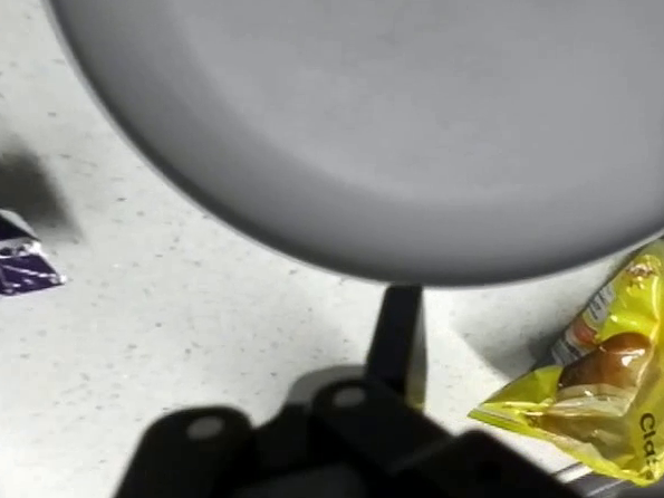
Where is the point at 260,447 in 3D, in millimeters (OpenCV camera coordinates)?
(-9, 27, 114)

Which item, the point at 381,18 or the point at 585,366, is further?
the point at 585,366

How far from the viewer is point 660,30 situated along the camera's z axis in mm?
268

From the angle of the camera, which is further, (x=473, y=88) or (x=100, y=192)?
(x=100, y=192)

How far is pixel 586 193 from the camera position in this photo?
31.1 centimetres

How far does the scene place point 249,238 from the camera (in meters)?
0.305

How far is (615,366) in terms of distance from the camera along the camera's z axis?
0.345 meters

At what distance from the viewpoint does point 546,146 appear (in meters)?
0.300

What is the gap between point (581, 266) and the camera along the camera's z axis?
0.320 metres

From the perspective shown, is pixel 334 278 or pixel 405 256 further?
pixel 334 278

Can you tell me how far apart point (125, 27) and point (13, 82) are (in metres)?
0.046

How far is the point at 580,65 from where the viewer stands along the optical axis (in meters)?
0.277

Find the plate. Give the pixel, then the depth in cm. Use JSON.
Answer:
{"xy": [463, 51], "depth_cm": 27.5}

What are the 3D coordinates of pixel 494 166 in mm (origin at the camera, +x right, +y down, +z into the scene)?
(62, -31, 306)

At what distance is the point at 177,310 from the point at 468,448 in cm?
27.1

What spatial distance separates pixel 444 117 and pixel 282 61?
0.196 ft

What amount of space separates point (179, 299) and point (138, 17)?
0.126 m

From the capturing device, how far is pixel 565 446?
367 millimetres
